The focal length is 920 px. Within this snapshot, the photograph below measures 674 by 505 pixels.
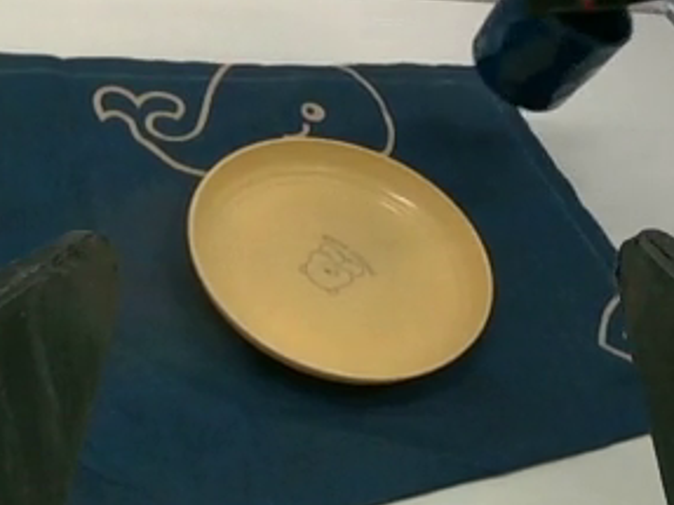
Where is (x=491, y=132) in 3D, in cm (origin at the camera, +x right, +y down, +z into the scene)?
(12.9, -10.0, 75.3)

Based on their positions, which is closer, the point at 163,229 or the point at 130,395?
the point at 130,395

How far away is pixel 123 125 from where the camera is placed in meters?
0.630

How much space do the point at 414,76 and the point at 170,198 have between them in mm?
273

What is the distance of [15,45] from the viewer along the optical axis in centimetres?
65.5

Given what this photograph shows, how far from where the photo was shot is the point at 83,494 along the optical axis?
0.456 metres

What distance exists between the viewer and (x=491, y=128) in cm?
75.8

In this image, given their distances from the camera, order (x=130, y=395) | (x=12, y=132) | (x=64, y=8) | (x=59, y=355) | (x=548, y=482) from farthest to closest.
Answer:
(x=64, y=8), (x=12, y=132), (x=548, y=482), (x=130, y=395), (x=59, y=355)

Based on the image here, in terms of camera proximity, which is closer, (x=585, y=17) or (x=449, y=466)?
(x=449, y=466)

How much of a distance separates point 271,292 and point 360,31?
1.071 ft

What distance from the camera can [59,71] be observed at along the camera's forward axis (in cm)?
64.5

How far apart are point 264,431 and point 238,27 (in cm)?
37.4

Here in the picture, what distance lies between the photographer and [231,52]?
724mm

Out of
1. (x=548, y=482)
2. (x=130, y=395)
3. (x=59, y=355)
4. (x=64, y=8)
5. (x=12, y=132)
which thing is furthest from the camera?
(x=64, y=8)

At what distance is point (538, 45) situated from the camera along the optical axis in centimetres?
59.6

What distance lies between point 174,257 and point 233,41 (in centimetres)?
24.0

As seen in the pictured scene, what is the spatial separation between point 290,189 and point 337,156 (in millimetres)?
45

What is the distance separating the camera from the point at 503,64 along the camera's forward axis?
62.8 centimetres

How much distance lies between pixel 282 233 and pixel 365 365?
0.107m

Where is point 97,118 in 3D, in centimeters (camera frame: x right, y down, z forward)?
(-16.1, -9.1, 62.6)

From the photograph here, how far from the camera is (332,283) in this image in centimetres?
58.8

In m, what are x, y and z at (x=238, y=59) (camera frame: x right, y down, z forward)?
(-0.077, -0.153, 0.721)

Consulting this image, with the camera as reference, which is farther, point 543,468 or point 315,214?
point 315,214
